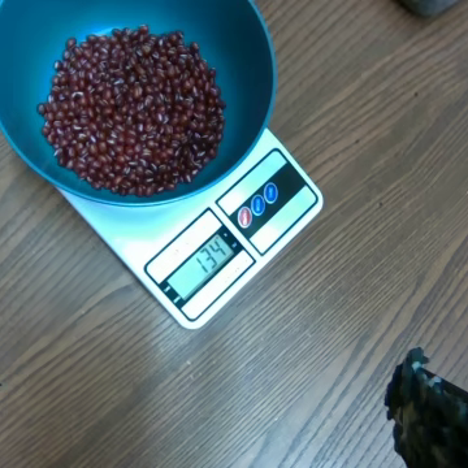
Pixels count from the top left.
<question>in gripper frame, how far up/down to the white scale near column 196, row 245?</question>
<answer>down by 7.3 cm</answer>
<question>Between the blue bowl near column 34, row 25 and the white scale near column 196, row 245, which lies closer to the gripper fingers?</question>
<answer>the white scale</answer>
